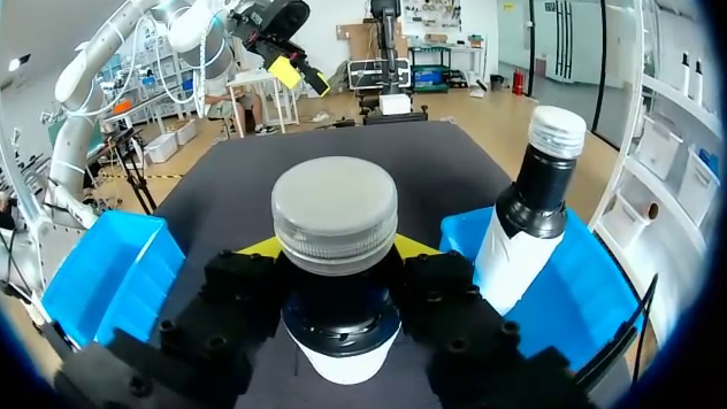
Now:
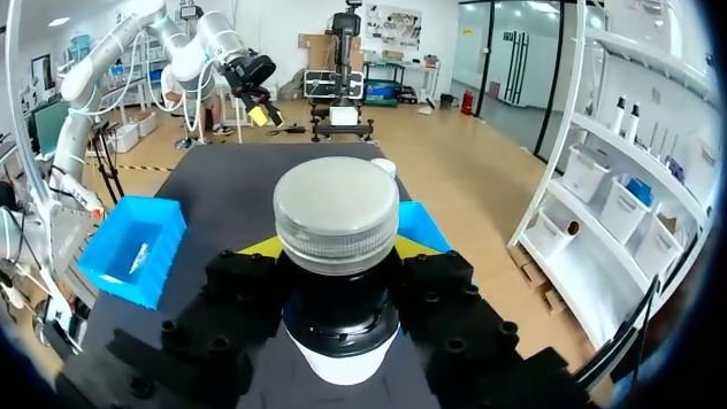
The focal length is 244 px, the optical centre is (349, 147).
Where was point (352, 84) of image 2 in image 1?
[399, 71]
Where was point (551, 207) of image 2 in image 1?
[628, 188]
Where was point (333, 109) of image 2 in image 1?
[382, 98]
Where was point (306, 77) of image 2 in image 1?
[350, 69]
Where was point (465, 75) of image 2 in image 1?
[511, 53]
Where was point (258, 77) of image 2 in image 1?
[284, 25]
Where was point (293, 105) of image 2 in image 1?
[339, 98]
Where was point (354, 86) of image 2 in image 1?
[402, 74]
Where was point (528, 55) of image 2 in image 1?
[573, 25]
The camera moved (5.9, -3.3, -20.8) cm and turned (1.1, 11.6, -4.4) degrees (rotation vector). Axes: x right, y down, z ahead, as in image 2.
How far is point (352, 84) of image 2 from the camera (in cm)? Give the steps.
Match in image 1: (399, 71)
Lens distortion: small
With the camera's turn undone = (399, 71) rotated by (-1.1, -11.6, 4.4) degrees = (354, 80)
Parallax in y = 80 − 84 = -4 px, too small to triangulate
Depth ≈ 367.6 cm
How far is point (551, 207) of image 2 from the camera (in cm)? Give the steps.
Match in image 1: (628, 188)
Lens distortion: too large to triangulate
Depth ≈ 114.9 cm
